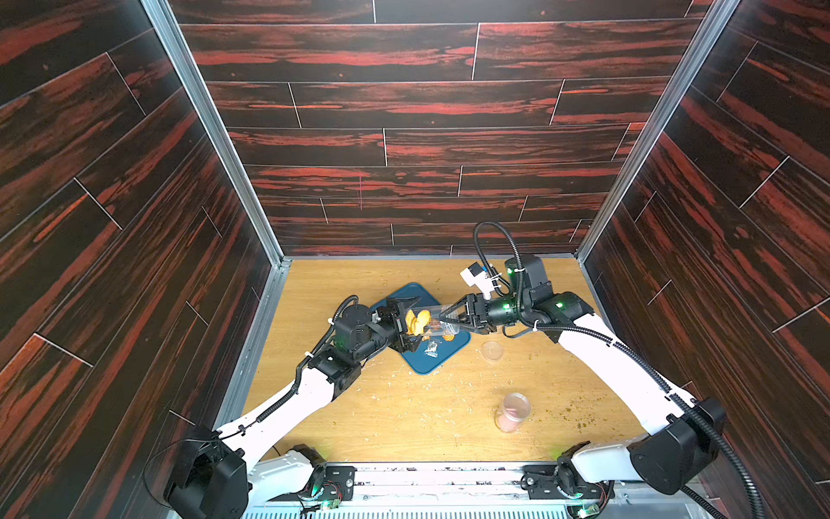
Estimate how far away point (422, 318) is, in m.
0.718
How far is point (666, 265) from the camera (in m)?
0.835
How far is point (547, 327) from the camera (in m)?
0.534
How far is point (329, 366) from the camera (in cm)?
58.4
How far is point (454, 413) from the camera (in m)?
0.858
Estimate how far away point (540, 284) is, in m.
0.580
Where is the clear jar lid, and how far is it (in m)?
(492, 350), 0.973 m
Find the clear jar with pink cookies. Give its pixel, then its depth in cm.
(515, 408), 82.5 cm
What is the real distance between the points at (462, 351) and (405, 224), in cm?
48.6
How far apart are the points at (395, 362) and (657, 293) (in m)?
0.756
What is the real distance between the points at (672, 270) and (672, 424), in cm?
57.2
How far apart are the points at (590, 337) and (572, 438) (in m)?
0.481
